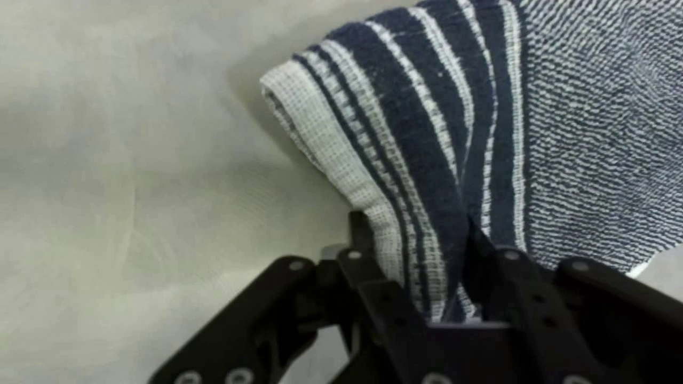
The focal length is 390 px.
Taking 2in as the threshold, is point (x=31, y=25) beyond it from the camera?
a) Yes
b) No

a

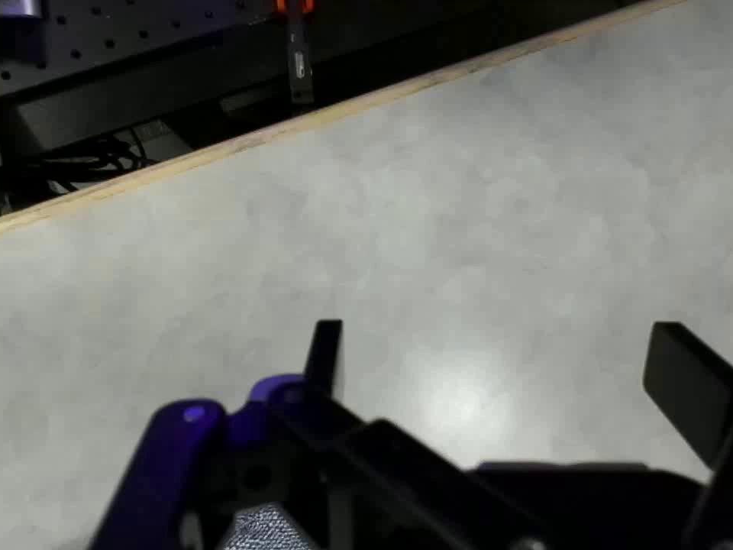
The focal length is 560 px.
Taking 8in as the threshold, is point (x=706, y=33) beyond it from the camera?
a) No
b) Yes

b

